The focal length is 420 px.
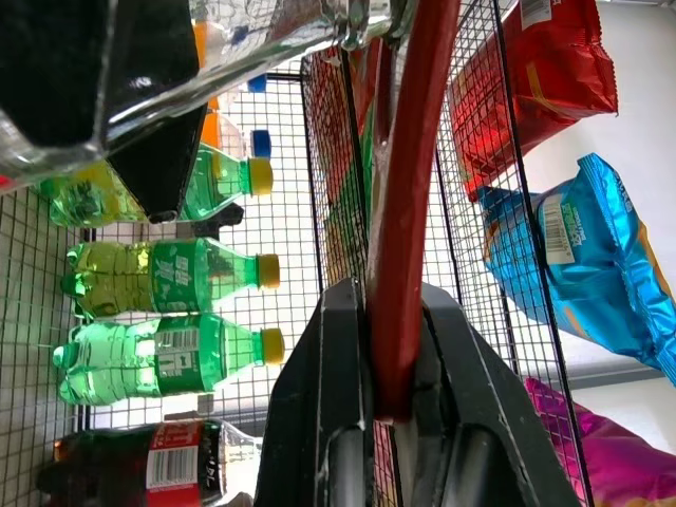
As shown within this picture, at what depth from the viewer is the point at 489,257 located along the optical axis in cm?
36.3

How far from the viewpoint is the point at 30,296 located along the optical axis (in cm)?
26.4

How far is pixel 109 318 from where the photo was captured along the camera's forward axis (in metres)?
0.311

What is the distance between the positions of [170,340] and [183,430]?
6.2 cm

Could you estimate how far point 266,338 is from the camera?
327 millimetres

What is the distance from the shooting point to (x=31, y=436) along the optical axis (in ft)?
0.844

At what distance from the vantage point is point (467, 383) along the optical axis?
6.1 cm

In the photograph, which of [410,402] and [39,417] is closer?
[410,402]

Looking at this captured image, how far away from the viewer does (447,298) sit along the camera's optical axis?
81mm

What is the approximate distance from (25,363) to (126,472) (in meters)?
0.093

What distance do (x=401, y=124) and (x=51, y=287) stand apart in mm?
315

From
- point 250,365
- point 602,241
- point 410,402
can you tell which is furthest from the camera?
point 250,365

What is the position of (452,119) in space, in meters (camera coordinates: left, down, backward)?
(-0.121, -0.132, -0.417)

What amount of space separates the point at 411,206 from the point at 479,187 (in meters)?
0.370

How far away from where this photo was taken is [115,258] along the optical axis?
1.025 feet

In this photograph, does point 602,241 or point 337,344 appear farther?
point 602,241

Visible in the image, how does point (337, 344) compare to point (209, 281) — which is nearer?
point (337, 344)

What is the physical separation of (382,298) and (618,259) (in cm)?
24.9

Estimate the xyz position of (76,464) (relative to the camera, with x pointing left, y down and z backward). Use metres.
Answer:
(0.167, 0.139, -0.267)

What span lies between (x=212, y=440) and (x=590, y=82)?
0.357 metres

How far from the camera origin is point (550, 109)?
0.311 metres

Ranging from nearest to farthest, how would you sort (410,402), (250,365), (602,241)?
(410,402), (602,241), (250,365)

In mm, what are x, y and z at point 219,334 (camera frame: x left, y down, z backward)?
(85, 62, -309)
